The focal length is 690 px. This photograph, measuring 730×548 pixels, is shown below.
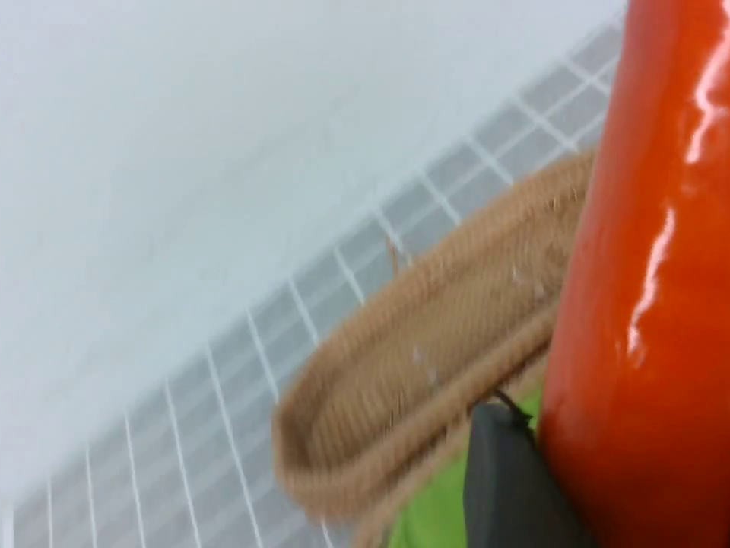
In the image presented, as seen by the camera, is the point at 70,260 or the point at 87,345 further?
the point at 87,345

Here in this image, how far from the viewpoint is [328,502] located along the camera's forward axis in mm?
387

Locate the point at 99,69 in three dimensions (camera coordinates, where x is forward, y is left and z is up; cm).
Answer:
(43.1, 16.8, 12.9)

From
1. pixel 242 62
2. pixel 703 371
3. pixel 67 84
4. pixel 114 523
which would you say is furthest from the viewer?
pixel 114 523

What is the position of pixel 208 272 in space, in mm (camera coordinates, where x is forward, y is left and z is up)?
(574, 132, 1)

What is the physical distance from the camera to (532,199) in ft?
1.508

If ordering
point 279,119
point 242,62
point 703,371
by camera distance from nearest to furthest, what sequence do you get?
point 703,371 < point 242,62 < point 279,119

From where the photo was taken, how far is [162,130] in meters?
0.479

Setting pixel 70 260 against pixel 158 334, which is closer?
pixel 70 260

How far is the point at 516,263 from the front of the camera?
0.453m

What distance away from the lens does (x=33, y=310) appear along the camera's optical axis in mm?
530

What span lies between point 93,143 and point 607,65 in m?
0.383

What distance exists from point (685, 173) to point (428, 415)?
32.3cm

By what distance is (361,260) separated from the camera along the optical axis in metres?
0.568

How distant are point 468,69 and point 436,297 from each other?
19.9cm

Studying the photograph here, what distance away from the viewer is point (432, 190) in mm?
568

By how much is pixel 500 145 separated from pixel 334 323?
0.195 m

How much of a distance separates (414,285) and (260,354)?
0.173 meters

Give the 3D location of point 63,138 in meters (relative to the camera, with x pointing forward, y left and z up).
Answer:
(0.451, 0.201, 0.090)

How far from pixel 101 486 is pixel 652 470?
1.960 feet

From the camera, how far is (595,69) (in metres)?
0.544

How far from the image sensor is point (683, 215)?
0.252 feet

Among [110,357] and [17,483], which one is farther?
[17,483]
